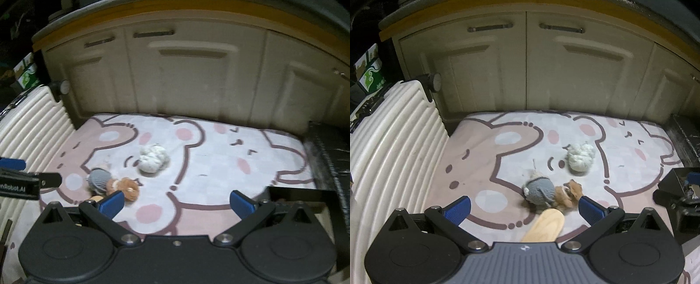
<question>The point at (127, 276) is how far from the camera?</question>
<answer>0.037 m</answer>
<question>Between the point at (205, 276) and the point at (127, 276), how far is it?</question>
<answer>0.024 m</answer>
<question>How far back from the lens is the point at (147, 262)?</question>
<answer>0.044 m</answer>
<question>Is the point at (205, 276) less than 0.063 m from the camera? Return a boolean.</question>
<answer>True</answer>
<question>What's the distance from my viewpoint to the point at (233, 29)?</question>
<answer>0.370 m</answer>
<question>How far off is the point at (80, 264) from whoever took this picture?</question>
<answer>0.036 m</answer>
